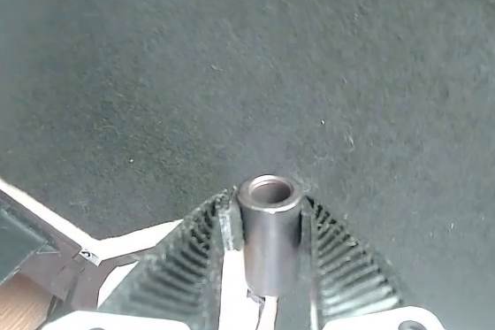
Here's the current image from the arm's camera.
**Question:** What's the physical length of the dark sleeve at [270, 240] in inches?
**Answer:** 1.6 inches

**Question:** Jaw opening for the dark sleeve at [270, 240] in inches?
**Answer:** 0.7 inches

